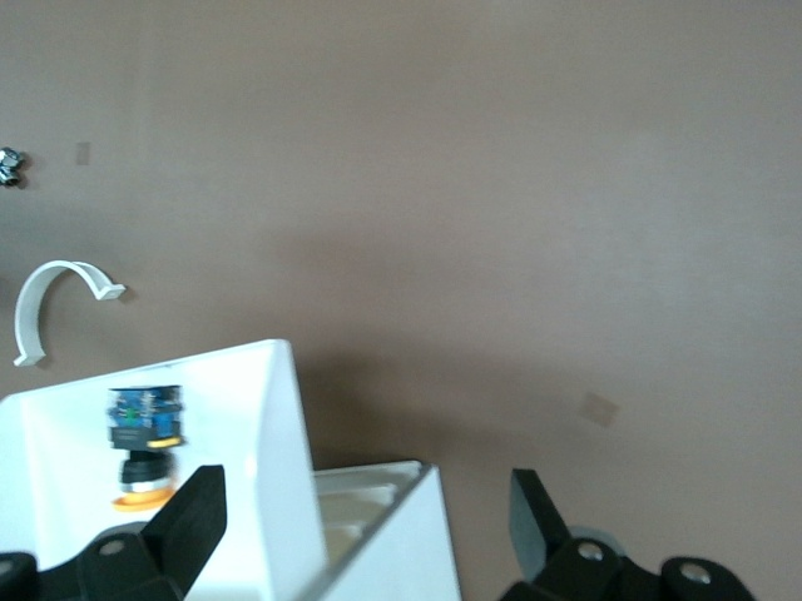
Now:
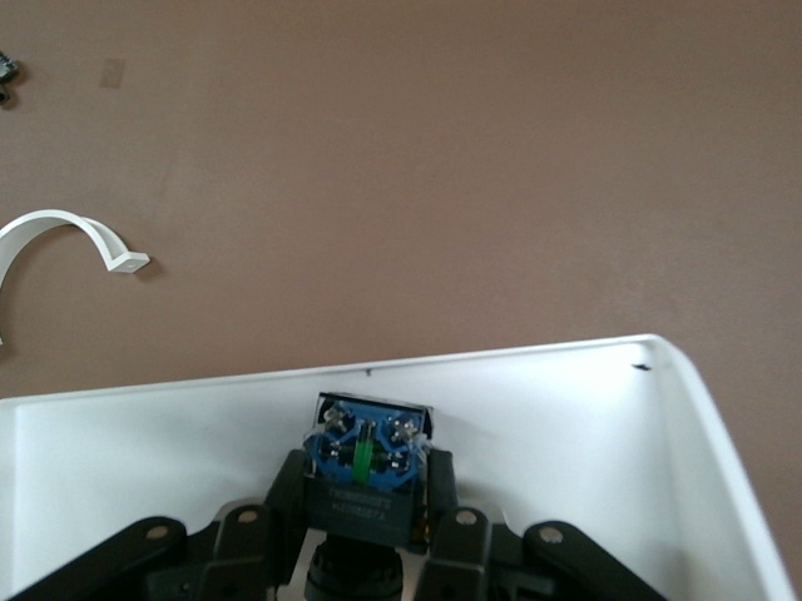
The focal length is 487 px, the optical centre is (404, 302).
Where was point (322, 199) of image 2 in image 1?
[229, 232]
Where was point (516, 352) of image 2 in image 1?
[223, 352]
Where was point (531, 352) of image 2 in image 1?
[229, 352]
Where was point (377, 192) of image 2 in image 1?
[263, 223]
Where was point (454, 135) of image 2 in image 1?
[309, 174]
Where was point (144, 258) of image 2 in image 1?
[121, 288]
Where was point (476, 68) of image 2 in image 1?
[319, 120]
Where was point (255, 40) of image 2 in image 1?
[170, 117]
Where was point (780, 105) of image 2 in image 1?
[530, 124]
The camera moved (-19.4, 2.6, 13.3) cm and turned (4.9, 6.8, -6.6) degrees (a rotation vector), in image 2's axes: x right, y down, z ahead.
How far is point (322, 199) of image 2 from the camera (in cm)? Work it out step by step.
Same point in image 1: (229, 232)
Lens distortion: small
With the camera's turn undone = (229, 232) rotated by (-4.9, -6.8, 6.6) degrees = (170, 248)
Shift in x = 170 - 322 = -152 px
Pixels from centre = 170 - 404 = -234 px
Depth = (focal length · move right - pixels from centre · move ahead) / shift = (487 · (-19.4) - (-234) · 13.3) / (-152) = (-9447.8 - (-3112.2)) / (-152) = -6335.6 / (-152) = 41.7 cm
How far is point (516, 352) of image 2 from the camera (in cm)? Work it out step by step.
Same point in image 1: (223, 352)
Lens distortion: small
With the camera's turn undone = (223, 352) rotated by (-4.9, -6.8, 6.6) degrees = (144, 372)
Shift in x = 144 - 516 = -372 px
Pixels from centre = 144 - 404 = -260 px
Depth = (focal length · move right - pixels from centre · move ahead) / shift = (487 · (-19.4) - (-260) · 13.3) / (-372) = (-9447.8 - (-3458)) / (-372) = -5989.8 / (-372) = 16.1 cm
